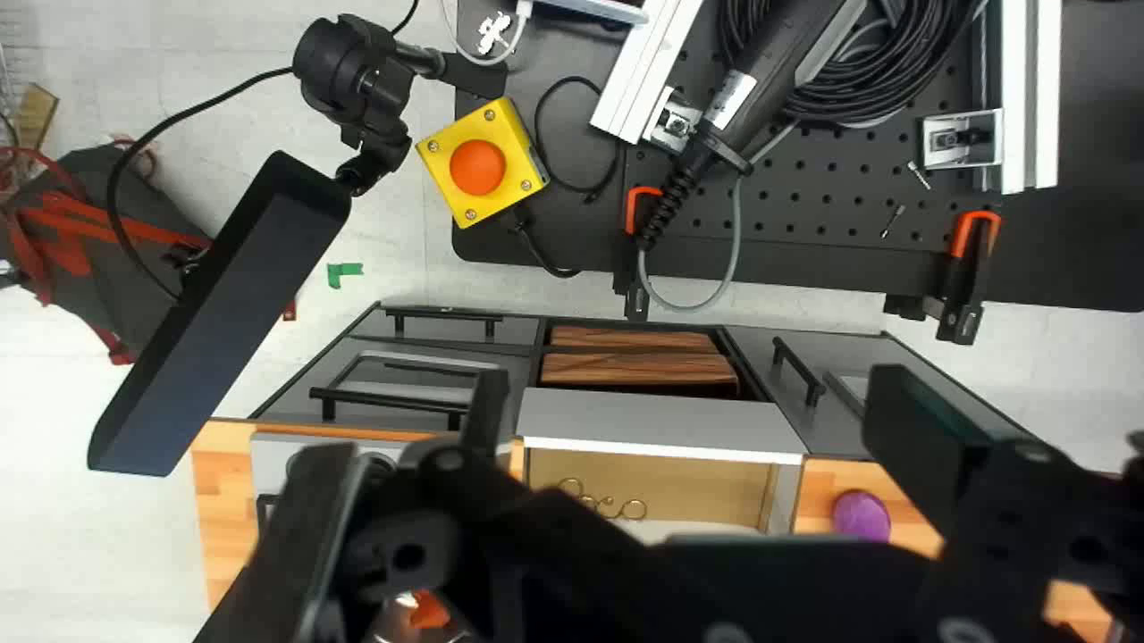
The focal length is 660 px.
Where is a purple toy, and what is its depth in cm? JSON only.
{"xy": [862, 515], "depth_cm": 77.1}
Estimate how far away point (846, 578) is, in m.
0.089
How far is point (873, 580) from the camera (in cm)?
8.9
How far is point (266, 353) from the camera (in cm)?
140.2
